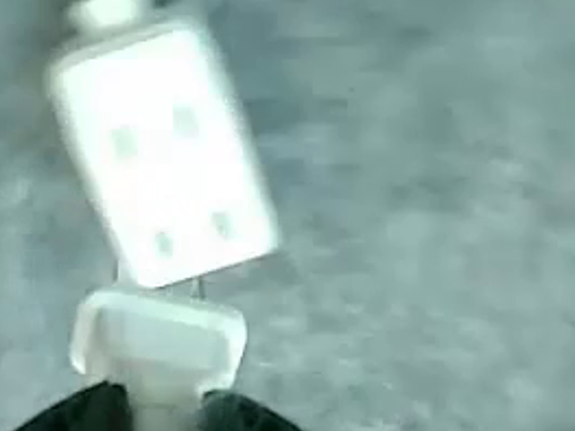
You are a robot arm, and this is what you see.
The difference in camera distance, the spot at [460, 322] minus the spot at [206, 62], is 46 millimetres.
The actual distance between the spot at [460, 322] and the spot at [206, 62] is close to 87 millimetres.
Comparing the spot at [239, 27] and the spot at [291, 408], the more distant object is the spot at [291, 408].
